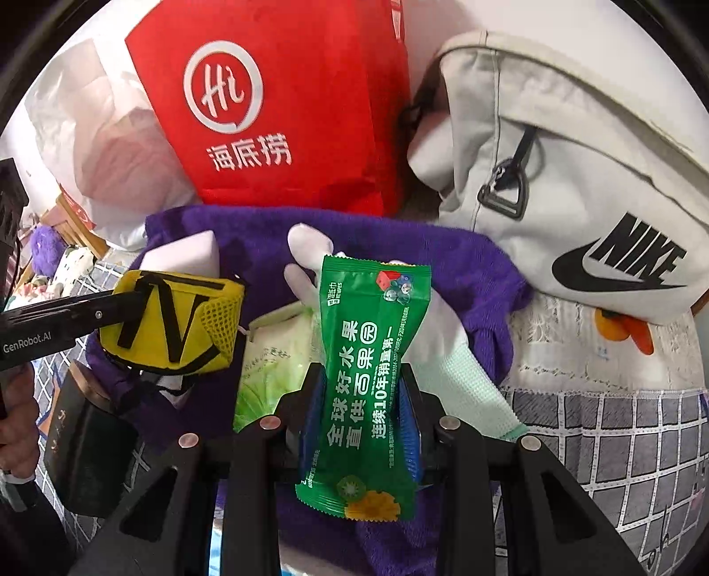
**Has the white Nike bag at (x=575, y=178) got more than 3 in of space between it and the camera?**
yes

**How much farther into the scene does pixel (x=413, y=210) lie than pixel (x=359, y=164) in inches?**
2.9

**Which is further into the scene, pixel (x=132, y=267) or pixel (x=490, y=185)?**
pixel (x=132, y=267)

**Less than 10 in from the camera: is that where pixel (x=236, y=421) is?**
yes

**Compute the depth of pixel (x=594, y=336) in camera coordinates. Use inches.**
6.2

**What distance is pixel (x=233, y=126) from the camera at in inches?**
6.7

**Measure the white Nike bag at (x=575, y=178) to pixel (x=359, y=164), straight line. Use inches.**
5.8

